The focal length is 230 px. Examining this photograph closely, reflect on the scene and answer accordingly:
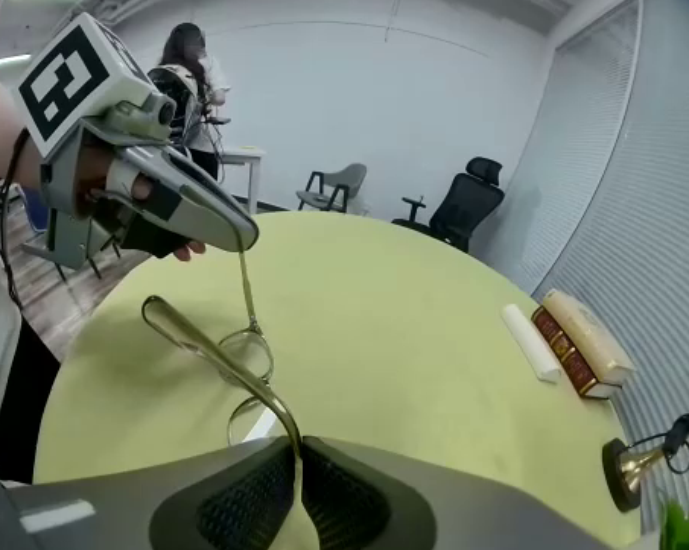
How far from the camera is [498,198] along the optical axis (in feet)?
5.45

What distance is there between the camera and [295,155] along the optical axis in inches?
95.27

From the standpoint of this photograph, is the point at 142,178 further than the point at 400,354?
No

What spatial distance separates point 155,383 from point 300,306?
18.2 centimetres

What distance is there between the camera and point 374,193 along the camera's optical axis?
2391 mm

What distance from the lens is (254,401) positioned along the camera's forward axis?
0.16 meters

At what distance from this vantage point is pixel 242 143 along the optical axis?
8.101ft

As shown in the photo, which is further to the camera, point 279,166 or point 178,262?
point 279,166

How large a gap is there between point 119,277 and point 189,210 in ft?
5.78

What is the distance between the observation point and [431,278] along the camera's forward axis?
469 millimetres

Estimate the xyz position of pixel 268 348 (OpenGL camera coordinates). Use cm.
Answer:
(-7.4, -7.2, -20.8)

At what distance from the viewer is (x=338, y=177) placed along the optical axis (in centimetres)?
211.5

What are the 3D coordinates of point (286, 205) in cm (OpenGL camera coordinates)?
(-67.0, 84.8, -270.3)

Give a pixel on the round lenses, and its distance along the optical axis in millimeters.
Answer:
(245, 350), 197 millimeters

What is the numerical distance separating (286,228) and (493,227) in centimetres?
199.3

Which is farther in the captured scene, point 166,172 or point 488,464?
point 488,464

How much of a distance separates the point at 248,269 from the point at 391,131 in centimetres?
230.4

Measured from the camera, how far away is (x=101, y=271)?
44.32 inches
